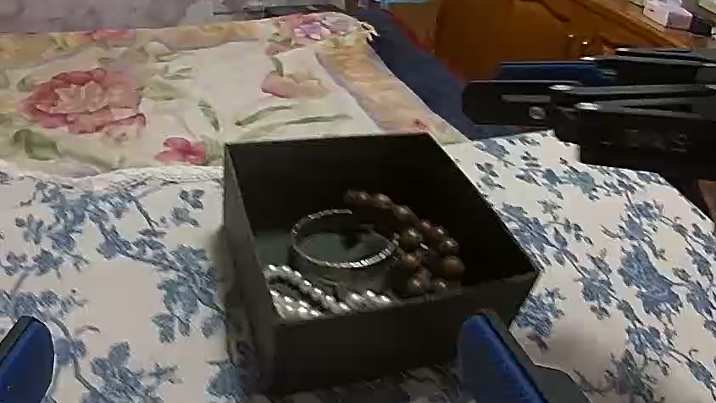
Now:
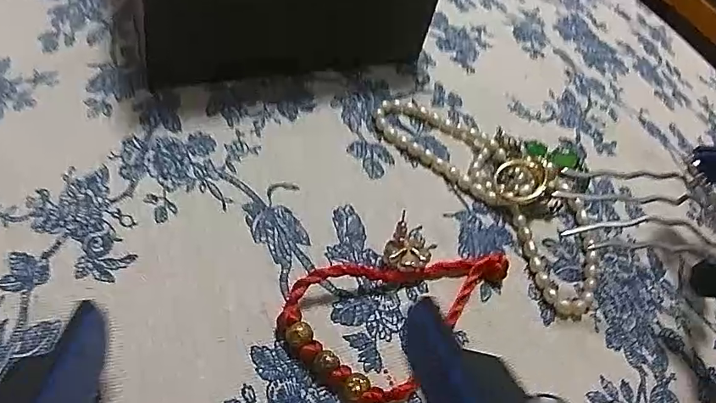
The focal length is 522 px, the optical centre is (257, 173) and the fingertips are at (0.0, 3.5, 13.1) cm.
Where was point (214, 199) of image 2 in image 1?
out of view
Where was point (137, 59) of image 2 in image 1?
[254, 361]
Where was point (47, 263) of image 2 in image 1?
out of view
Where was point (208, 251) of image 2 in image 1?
out of view
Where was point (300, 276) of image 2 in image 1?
out of view
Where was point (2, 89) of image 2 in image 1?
[126, 381]
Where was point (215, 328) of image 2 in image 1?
out of view
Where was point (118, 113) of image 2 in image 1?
out of view
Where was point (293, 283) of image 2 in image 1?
out of view
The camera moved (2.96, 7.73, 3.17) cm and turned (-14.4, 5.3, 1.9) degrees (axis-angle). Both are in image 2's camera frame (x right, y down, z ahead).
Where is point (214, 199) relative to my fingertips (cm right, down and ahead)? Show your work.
Same point in image 1: out of view, so can't triangulate
Estimated depth ≈ 17.6 cm
Right of the camera = (x - centre x) · depth / focal length = (214 - 257) · 17.6 / 522 = -1.4 cm
Down from the camera = (y - centre y) · depth / focal length = (199 - 173) · 17.6 / 522 = 0.9 cm
Offset = (right, down, depth) - fingertips = (-1.4, 0.9, 17.6) - (0.0, 3.5, 13.1) = (-1.4, -2.6, 4.5) cm
Between the fingers? no
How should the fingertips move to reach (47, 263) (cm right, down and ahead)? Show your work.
Same point in image 1: out of view, so can't triangulate
Estimated depth ≈ 15.3 cm
Right of the camera ≈ -6.6 cm
Down from the camera ≈ 2.8 cm
Offset = (right, down, depth) - fingertips = (-6.6, 2.8, 15.3) - (0.0, 3.5, 13.1) = (-6.6, -0.7, 2.2) cm
Between the fingers? no
